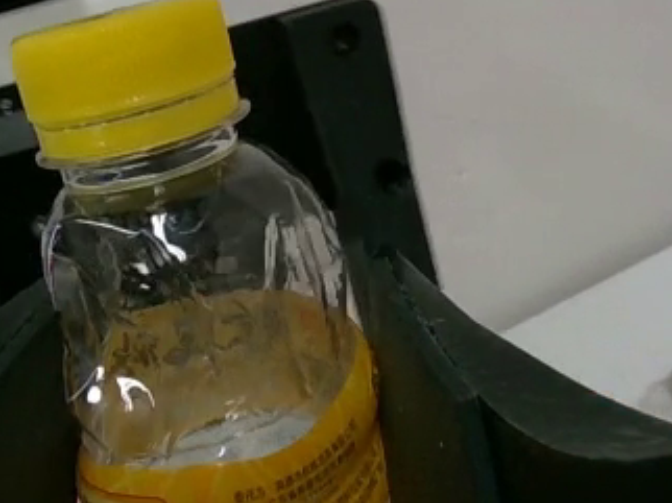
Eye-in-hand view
In the camera image, which one lacks the other on its left side: the cap at (130, 82) or the bottle at (232, 481)?
A. the bottle B. the cap
B.
If the image were wrongly displayed as its mirror image, which way would one look from the bottle at (232, 481) to find the cap at (130, 82), right or left?
A. left B. right
B.
If the picture loses rows of pixels from its bottom, does the bottle at (232, 481) outlast the cap at (130, 82)?
A. no B. yes
A.
